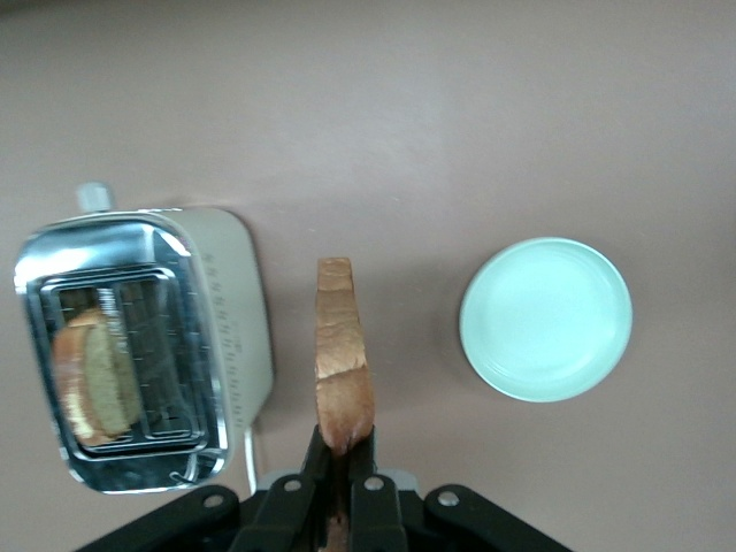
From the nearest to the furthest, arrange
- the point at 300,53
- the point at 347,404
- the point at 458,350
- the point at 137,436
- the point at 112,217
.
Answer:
the point at 347,404 → the point at 112,217 → the point at 137,436 → the point at 300,53 → the point at 458,350

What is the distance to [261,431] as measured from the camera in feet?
1.906

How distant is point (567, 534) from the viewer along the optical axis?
598mm

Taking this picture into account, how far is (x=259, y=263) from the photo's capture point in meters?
0.541

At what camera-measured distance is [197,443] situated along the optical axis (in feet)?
1.275

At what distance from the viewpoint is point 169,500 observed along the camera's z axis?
1.978ft

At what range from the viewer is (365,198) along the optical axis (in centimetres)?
52.4

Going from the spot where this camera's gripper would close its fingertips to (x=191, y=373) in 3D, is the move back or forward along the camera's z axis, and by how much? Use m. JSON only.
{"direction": "forward", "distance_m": 0.209}

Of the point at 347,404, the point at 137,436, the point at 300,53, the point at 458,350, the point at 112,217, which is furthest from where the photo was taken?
the point at 458,350

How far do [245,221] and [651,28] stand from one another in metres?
0.504

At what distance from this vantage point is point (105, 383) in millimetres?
356

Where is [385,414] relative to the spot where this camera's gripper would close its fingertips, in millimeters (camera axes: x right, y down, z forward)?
(28, 109, 408)

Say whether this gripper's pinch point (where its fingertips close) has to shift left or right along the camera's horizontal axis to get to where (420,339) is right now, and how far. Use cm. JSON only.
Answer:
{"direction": "right", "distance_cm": 7.0}

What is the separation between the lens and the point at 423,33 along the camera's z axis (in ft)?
1.608

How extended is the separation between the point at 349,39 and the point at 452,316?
13.42 inches

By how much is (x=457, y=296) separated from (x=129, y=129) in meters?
0.434

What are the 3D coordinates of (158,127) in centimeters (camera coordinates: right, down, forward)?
(-24.8, -17.9, 51.4)

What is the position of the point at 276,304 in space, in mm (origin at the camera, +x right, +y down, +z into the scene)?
(-117, 29, 549)

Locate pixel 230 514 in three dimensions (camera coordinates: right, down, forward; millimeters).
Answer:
(-35, 57, 109)

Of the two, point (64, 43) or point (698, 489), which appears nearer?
point (64, 43)

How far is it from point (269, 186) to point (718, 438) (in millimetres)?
648

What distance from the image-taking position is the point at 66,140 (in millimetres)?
519

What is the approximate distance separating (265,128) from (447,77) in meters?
0.215

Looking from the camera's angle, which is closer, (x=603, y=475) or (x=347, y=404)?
(x=347, y=404)

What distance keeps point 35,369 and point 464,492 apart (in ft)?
2.157

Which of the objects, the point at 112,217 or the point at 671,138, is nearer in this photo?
the point at 112,217

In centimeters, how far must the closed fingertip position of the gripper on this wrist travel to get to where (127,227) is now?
28.5
